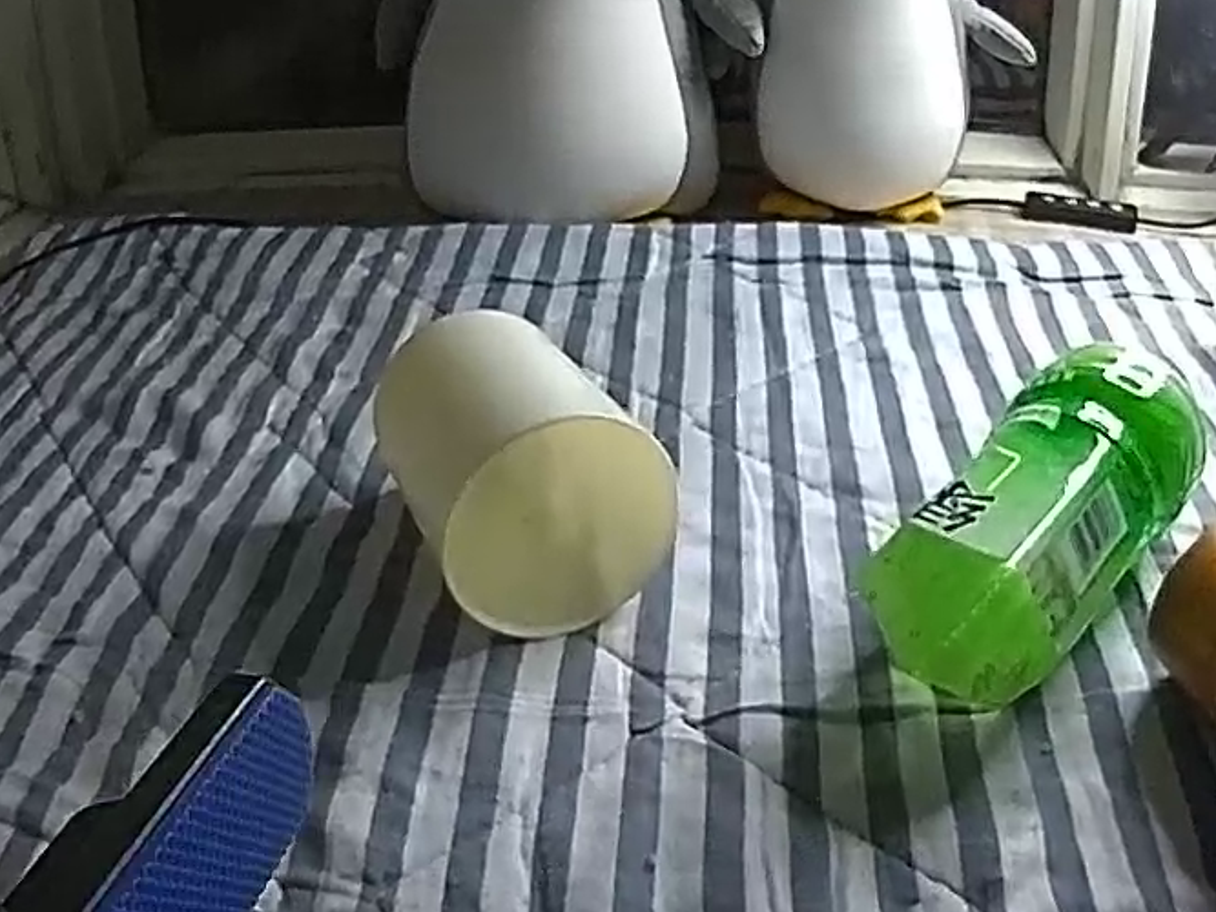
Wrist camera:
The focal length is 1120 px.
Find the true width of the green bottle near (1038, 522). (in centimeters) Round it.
About 6cm, judging by the image.
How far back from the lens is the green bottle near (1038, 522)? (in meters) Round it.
Somewhere near 0.30m.
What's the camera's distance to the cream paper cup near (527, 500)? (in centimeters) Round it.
31cm or so.
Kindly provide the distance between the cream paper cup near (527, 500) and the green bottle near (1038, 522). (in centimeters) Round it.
It comes to 14cm.
